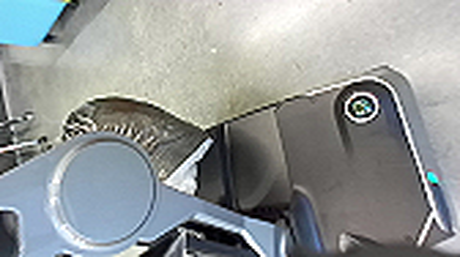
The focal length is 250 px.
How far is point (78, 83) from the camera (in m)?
1.725
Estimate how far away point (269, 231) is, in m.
0.447
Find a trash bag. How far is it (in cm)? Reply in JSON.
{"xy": [138, 129], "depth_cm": 47.9}
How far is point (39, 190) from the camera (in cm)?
23.3
